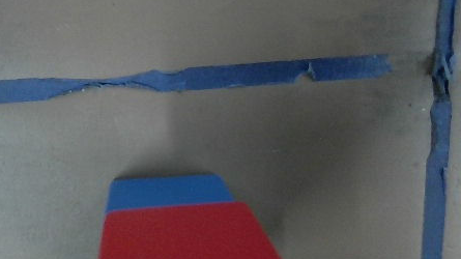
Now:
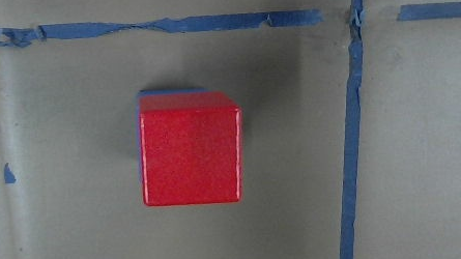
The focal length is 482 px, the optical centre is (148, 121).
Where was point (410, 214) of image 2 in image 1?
out of view
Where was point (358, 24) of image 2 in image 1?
[448, 75]
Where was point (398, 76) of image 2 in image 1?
out of view
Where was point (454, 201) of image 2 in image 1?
out of view
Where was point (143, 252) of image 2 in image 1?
out of view
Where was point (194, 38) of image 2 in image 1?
[196, 100]
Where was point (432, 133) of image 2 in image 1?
out of view
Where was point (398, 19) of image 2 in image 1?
out of view
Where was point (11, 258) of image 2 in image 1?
out of view
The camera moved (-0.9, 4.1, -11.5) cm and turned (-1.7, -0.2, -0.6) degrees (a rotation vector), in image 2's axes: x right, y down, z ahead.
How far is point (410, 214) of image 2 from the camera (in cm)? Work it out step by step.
Match in image 1: out of view, so can't triangulate
Depth by eye ≈ 36.6 cm
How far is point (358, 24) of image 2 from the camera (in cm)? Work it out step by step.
Match in image 1: (448, 75)
Lens distortion: small
Corrected for the turn = (448, 75) rotated by (1.7, 0.2, 0.6) degrees = (452, 64)
Disparity in x = 452 − 358 = 94 px
Pixels from centre = 452 − 148 = 304 px
Depth = (focal length × move right − pixels from centre × move ahead) / disparity = (482 × (-0.9) − 304 × (-11.5)) / 94 = (-433.8 − (-3496)) / 94 = 3062.2 / 94 = 32.6 cm
